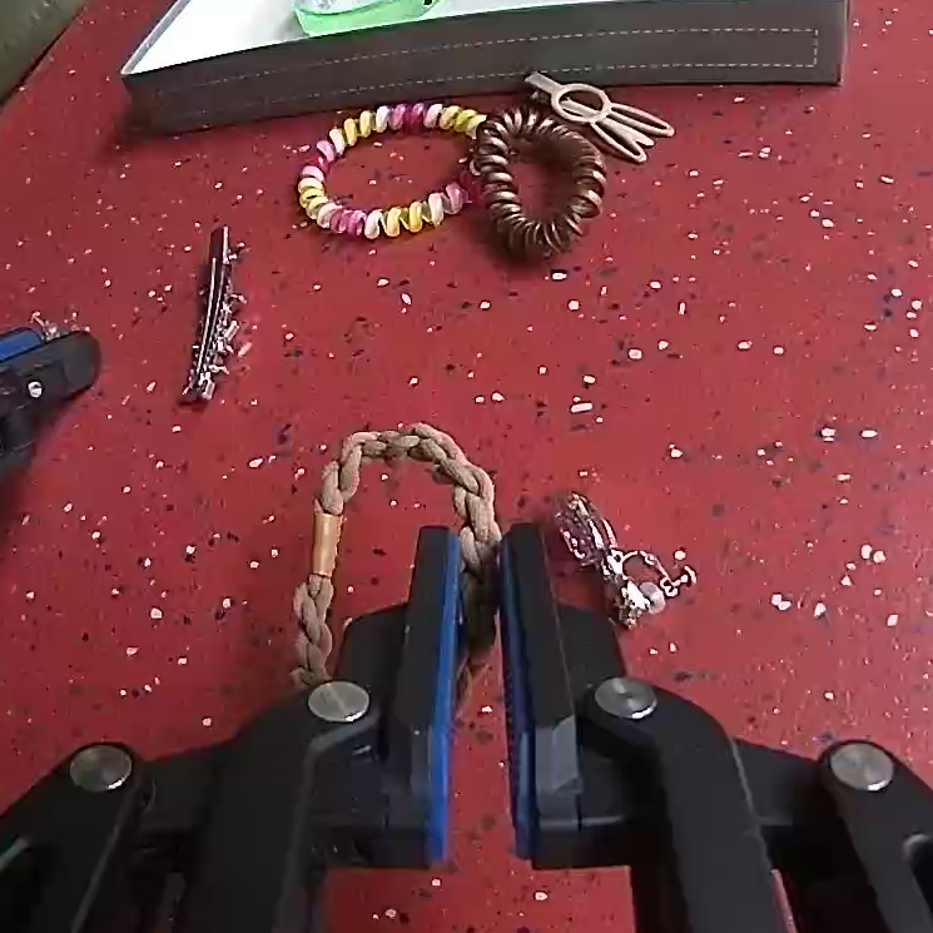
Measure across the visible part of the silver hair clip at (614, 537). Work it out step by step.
Actual size ≈ 2.8 cm
Edge pixels: (588, 499), (663, 608)
Size in pixels = √((663 - 588)² + (608 - 499)²) = 132 px
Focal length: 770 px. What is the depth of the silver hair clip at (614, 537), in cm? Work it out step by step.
Distance = focal length × actual size / size in pixels = 770 × 2.8 / 132 = 16.3 cm
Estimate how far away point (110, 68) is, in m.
0.396
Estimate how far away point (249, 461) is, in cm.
20.8
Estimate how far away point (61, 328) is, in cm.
26.5
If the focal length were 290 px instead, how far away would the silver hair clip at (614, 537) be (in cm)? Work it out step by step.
Distance = focal length × actual size / size in pixels = 290 × 2.8 / 132 = 6.2 cm
